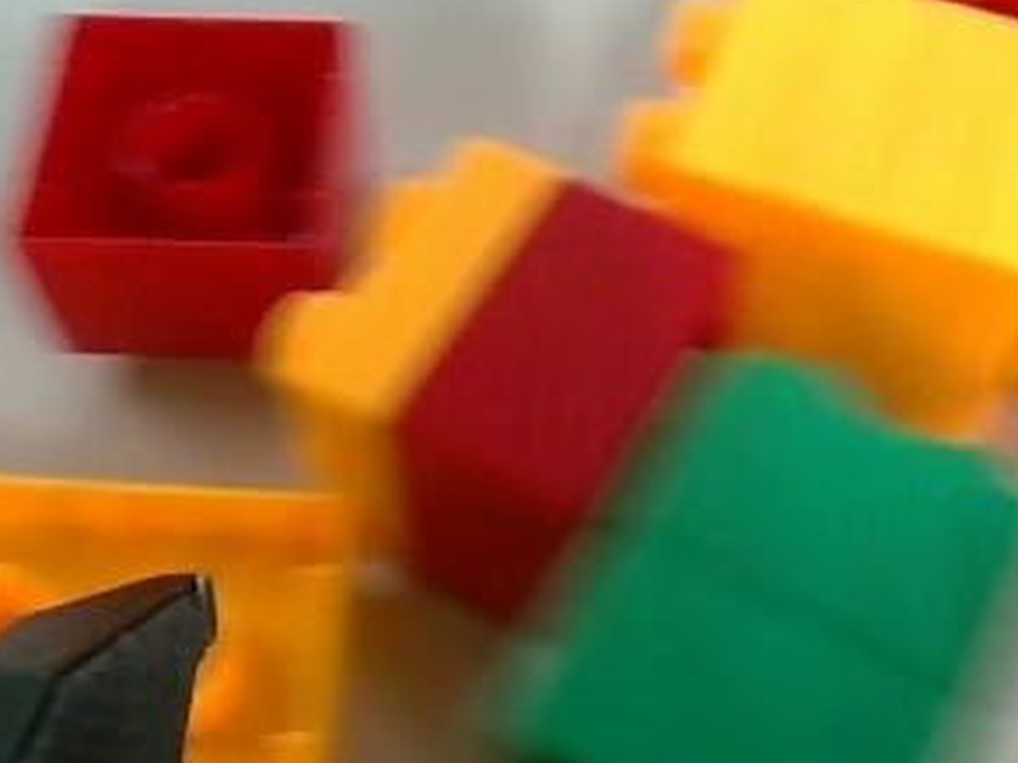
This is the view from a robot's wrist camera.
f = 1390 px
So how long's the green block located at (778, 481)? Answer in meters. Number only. 0.030
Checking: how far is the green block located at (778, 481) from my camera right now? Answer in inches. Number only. 4.3
